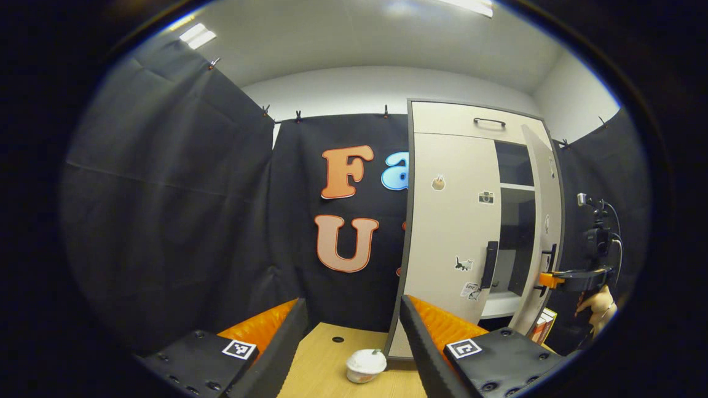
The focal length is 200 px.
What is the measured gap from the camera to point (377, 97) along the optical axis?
5.572 feet

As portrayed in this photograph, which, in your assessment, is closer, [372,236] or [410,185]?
[410,185]

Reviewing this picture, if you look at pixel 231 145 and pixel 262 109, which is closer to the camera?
pixel 231 145

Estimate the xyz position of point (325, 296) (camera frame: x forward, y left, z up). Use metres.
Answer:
(0.972, 0.160, -0.625)

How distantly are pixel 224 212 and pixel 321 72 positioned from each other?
2.207m

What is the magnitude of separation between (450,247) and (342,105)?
178.6cm

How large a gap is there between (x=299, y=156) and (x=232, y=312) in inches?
40.79

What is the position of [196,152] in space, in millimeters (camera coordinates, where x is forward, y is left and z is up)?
(539, 579, 209)

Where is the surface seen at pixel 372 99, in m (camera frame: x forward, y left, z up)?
(1.701, -0.187, 1.110)

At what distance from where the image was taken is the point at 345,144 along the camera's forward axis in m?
1.091

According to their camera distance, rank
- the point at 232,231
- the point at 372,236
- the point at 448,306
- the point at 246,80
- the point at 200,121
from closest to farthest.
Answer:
1. the point at 448,306
2. the point at 200,121
3. the point at 232,231
4. the point at 372,236
5. the point at 246,80

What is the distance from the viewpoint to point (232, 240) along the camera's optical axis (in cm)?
72.2

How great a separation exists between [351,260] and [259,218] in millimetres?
543

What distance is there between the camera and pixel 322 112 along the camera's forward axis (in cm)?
122.1

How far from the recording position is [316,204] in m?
1.056

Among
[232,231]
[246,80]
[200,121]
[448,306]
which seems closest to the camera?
[448,306]

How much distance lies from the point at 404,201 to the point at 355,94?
1486 mm

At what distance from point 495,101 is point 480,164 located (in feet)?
6.073

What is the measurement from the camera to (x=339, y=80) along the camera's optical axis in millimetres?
1846

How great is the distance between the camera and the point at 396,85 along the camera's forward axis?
5.583ft

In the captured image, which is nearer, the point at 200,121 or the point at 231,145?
the point at 200,121

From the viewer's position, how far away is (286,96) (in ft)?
6.378

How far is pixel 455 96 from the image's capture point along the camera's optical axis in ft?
5.077
